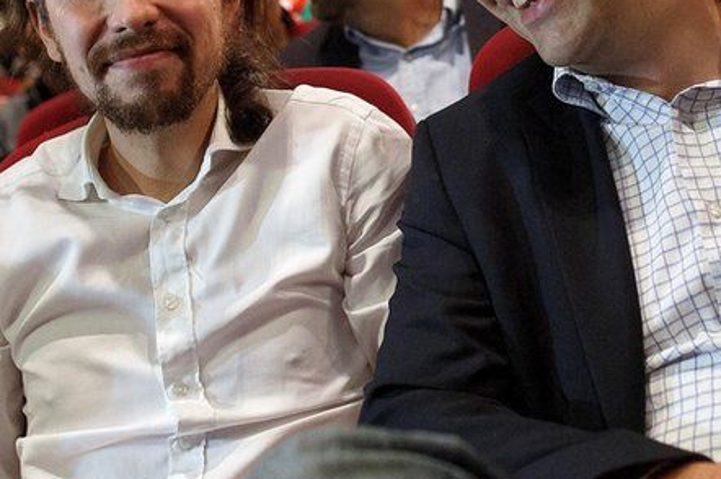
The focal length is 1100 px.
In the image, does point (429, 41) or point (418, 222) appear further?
point (429, 41)

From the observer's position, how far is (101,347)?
134 cm

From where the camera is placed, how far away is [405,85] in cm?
305

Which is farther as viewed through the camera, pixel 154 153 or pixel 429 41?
pixel 429 41

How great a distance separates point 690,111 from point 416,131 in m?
0.32

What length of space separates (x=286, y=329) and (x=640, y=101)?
49cm

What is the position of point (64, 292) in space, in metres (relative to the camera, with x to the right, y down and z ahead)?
(-0.36, 0.06, 1.35)

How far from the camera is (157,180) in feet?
4.72

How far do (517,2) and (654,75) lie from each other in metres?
0.18

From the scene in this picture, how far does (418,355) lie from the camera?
1144 millimetres

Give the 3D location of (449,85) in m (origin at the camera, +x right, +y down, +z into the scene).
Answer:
(0.24, -0.43, 3.02)

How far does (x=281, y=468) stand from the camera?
81 cm

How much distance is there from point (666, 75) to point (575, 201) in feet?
0.61

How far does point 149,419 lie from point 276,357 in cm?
17

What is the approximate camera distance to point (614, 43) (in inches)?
48.2

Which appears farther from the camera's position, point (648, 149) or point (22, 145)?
point (22, 145)

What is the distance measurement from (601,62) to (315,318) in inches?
17.8

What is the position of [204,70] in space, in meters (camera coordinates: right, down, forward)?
(-0.20, -0.22, 1.41)

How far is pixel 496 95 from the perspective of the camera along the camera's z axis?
4.29ft

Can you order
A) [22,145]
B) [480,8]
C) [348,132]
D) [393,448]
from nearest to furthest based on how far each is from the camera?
[393,448] < [348,132] < [22,145] < [480,8]

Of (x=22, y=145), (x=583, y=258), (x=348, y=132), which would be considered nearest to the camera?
(x=583, y=258)

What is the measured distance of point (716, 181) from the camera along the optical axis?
3.84 ft

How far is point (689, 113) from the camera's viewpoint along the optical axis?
1.21 metres
